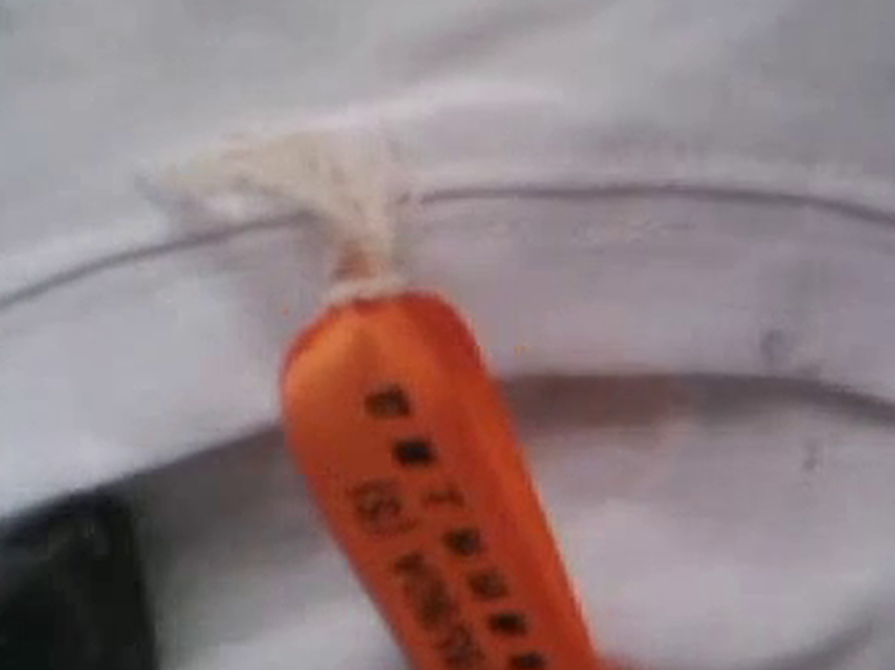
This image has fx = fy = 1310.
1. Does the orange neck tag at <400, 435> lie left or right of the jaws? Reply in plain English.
The orange neck tag at <400, 435> lies to the gripper's left.
